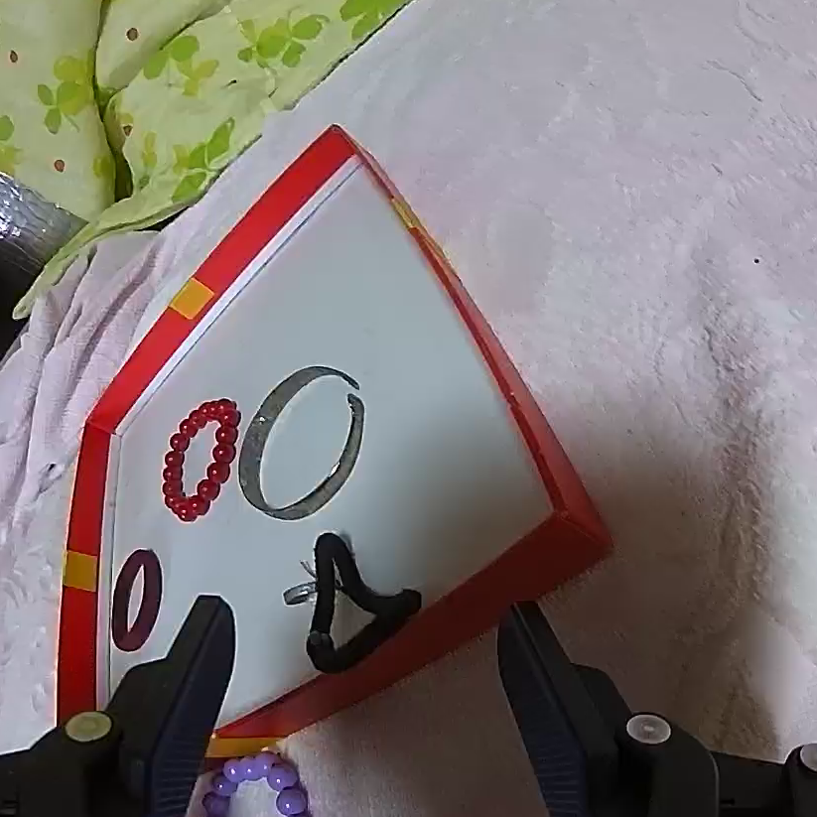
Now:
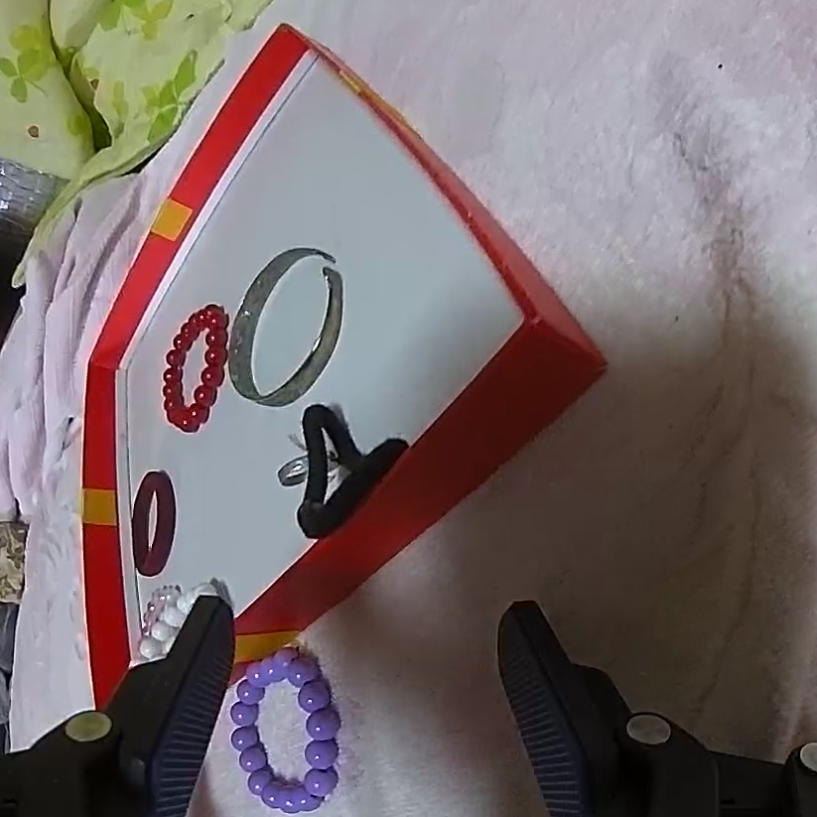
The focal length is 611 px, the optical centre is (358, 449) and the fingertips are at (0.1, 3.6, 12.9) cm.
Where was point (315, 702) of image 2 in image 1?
[292, 807]
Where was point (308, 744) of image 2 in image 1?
out of view
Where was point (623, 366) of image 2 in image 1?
[628, 548]
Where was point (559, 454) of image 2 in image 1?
[558, 621]
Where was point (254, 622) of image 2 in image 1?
[240, 730]
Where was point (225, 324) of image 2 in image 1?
[236, 421]
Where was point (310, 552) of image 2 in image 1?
[313, 682]
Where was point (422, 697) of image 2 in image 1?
out of view
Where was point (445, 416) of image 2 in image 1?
[463, 587]
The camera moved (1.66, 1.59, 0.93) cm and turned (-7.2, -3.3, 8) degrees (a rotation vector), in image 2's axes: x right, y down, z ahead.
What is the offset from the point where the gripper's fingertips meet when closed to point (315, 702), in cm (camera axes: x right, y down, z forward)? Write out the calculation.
In image 1: (292, 807)
Lens distortion: large, but it mostly cancels out here
Corrected for the turn = (292, 807) rotated by (7.2, 3.3, -8) degrees = (372, 713)
Disparity in x = 372 - 315 = 57 px
Pixels from centre = 372 - 358 = 14 px
Depth = (focal length * move right - pixels from centre * move ahead) / disparity = (611 * 1.66 - 14 * 0.93) / 57 = (1014.26 - 13.02) / 57 = 1001.24 / 57 = 17.6 cm
Right of the camera: about -1.3 cm
Down from the camera: about 7.7 cm
Offset = (right, down, depth) - fingertips = (-1.3, 7.7, 17.6) - (0.1, 3.6, 12.9) = (-1.4, 4.1, 4.7) cm
Between the fingers? no
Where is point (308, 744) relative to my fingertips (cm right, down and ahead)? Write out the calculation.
In image 1: out of view, so can't triangulate
Depth by eye: about 16.8 cm
Right of the camera: about -1.5 cm
Down from the camera: about 8.9 cm
Offset = (right, down, depth) - fingertips = (-1.5, 8.9, 16.8) - (0.1, 3.6, 12.9) = (-1.6, 5.3, 3.9) cm
Between the fingers? no
